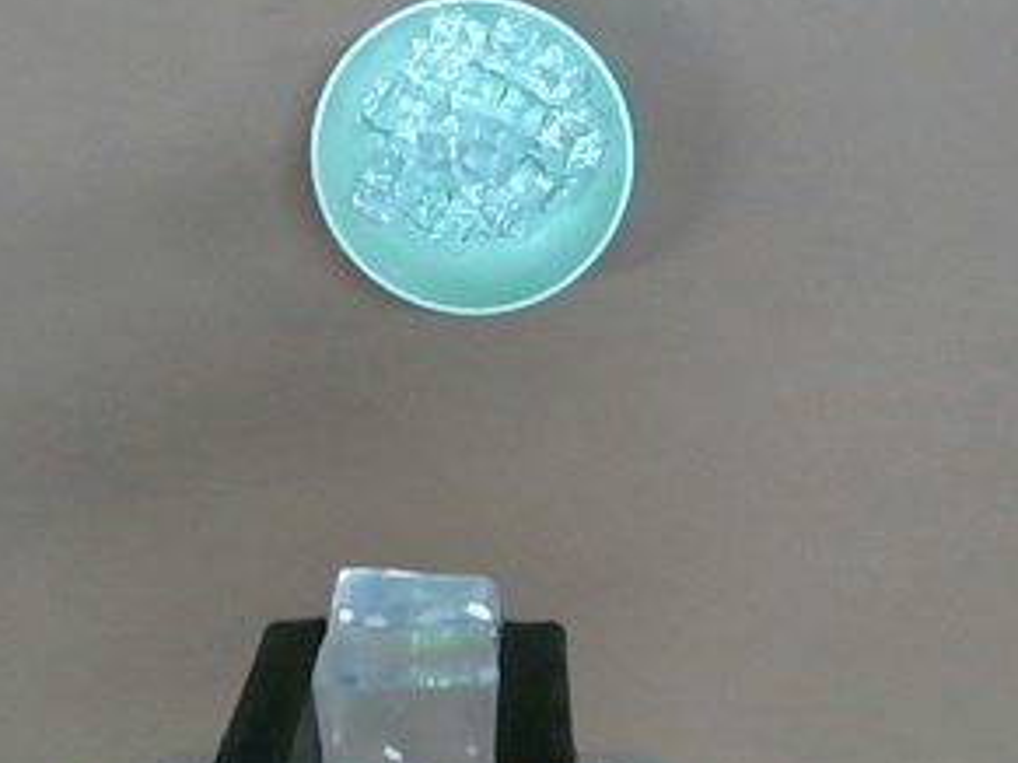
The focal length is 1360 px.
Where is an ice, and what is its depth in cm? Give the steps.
Location: (411, 649)
Opposite edges: (320, 714), (495, 714)
Size in pixels = 495 − 320 = 175 px
Real size ≈ 1.9 cm
Distance = focal length × real size / size in pixels = 1360 × 1.9 / 175 = 14.8 cm
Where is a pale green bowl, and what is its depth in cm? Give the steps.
Location: (498, 274)
Opposite edges: (313, 154), (631, 154)
Size in pixels = 631 − 313 = 318 px
Real size ≈ 13.7 cm
Distance = focal length × real size / size in pixels = 1360 × 13.7 / 318 = 58.6 cm
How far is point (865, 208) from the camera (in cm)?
61.4
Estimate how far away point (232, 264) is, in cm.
63.7
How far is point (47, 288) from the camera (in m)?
0.64
